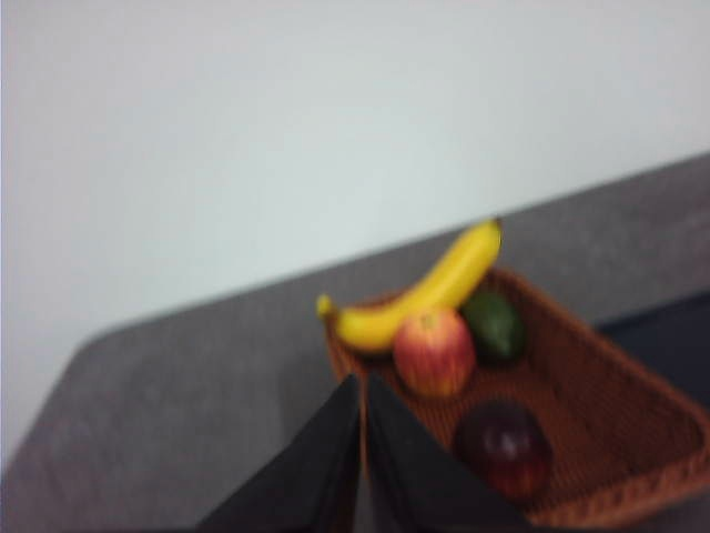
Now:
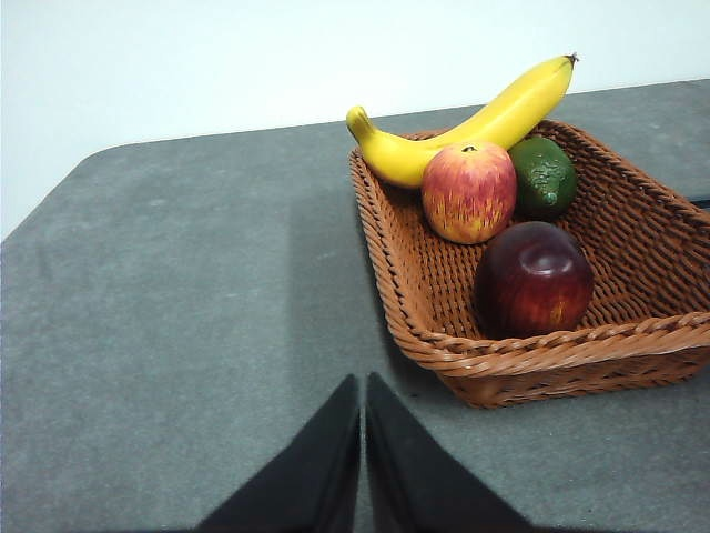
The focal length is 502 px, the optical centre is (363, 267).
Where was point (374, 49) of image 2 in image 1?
[331, 206]
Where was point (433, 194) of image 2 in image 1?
[403, 364]
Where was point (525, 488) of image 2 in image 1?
out of view
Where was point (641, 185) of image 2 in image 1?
[578, 337]
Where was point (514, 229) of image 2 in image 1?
[476, 402]
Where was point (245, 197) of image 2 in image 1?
[234, 371]
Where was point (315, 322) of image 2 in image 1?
hidden
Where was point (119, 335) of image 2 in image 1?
out of view
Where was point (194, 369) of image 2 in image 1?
out of view
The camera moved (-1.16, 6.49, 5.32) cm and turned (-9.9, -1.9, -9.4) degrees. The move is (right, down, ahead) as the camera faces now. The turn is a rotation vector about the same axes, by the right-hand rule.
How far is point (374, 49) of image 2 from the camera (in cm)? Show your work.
Same point in image 1: (331, 206)
Lens distortion: small
Corrected for the turn = (331, 206) rotated by (9.9, 1.9, 9.4) degrees = (365, 112)
Disparity in y = 112 − 49 = 63 px
Pixels from centre = 112 − 267 = -155 px
Depth = (focal length × move down − pixels from centre × move ahead) / disparity = (502 × 6.49 − (-155) × 5.32) / 63 = (3257.98 − (-824.6)) / 63 = 4082.58 / 63 = 64.8 cm
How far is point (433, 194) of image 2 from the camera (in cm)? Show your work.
Same point in image 1: (403, 364)
Lens distortion: small
Corrected for the turn = (403, 364) rotated by (9.9, 1.9, 9.4) degrees = (410, 283)
Disparity in y = 283 − 194 = 89 px
Pixels from centre = 283 − 267 = 16 px
Depth = (focal length × move down − pixels from centre × move ahead) / disparity = (502 × 6.49 − 16 × 5.32) / 89 = (3257.98 − 85.12) / 89 = 3172.86 / 89 = 35.7 cm
